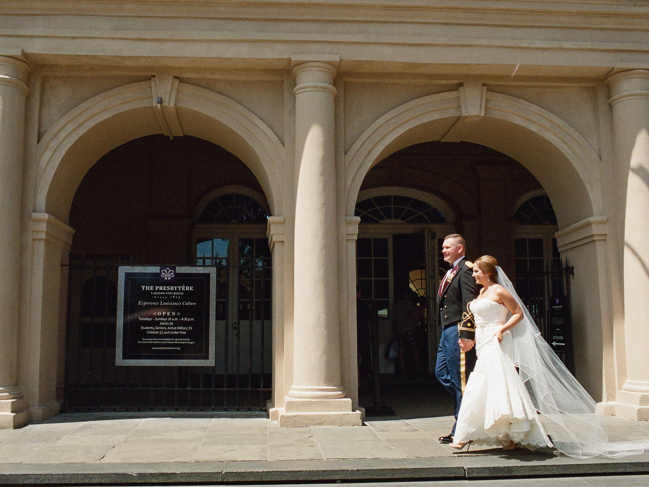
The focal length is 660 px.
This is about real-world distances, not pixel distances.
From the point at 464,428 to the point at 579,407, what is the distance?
38.2 inches

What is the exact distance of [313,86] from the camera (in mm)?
7451

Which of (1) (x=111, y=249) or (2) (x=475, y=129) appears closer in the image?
(2) (x=475, y=129)

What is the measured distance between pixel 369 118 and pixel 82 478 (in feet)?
16.6

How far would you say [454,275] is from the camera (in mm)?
6084

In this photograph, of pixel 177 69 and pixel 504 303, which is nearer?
pixel 504 303

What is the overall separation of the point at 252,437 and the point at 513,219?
7.76 metres

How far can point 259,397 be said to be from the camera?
9504 mm

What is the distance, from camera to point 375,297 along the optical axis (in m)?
12.3

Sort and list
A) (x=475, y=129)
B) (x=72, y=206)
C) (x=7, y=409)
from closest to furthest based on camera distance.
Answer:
(x=7, y=409) → (x=475, y=129) → (x=72, y=206)

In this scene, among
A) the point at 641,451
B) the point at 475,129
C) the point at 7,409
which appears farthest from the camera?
the point at 475,129

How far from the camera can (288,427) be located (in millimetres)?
6844

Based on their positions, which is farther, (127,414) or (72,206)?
(72,206)

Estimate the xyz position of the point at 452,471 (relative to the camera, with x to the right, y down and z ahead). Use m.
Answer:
(0.98, 1.74, 5.04)

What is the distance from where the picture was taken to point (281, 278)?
7.62 meters

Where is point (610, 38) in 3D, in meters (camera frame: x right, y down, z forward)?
(3.42, -2.45, 7.90)

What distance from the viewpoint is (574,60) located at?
780 centimetres

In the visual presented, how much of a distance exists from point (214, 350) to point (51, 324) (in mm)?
1936

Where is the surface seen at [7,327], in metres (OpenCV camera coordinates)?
(-3.43, 0.91, 7.06)

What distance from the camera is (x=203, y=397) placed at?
9.59 metres

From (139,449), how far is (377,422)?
2.69m

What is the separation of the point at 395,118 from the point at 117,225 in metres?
6.04

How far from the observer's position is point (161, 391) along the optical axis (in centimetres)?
1056
